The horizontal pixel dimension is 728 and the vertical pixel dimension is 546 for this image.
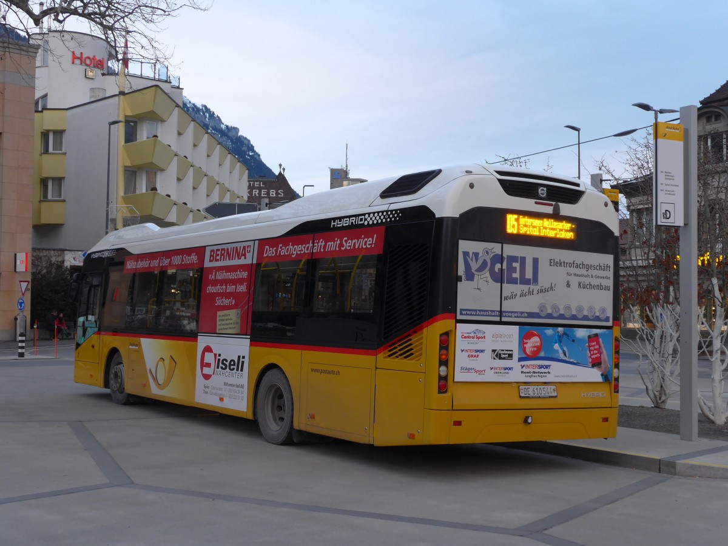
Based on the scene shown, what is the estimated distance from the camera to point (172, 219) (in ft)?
182

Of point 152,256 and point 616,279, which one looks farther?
point 152,256

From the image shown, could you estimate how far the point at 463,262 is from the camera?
8.62m

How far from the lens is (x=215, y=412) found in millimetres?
15125

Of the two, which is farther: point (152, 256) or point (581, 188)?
point (152, 256)

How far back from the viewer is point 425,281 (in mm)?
8664

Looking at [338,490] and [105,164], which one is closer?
[338,490]

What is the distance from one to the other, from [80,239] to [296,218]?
155 feet

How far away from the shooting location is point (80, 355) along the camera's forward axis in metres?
17.2

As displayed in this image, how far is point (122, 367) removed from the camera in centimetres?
1552

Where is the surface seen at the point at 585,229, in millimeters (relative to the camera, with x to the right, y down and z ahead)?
(2513, -493, 9609)

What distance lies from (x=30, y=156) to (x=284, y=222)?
3388 centimetres

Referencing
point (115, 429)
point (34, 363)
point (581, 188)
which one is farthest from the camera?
point (34, 363)

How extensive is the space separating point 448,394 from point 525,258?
1.76m

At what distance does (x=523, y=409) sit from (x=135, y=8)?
385 inches

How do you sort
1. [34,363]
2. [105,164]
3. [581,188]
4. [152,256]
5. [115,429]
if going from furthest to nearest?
[105,164], [34,363], [152,256], [115,429], [581,188]

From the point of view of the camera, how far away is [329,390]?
9852mm

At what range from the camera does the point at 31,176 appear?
41375 mm

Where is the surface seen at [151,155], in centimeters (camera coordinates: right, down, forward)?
(-1306, -727, 5209)

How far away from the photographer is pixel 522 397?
29.2 feet

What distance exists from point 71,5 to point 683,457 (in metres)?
11.5

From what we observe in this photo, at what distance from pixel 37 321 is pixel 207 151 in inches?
959

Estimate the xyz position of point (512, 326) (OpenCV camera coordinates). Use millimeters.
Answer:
(1574, 568, 8938)
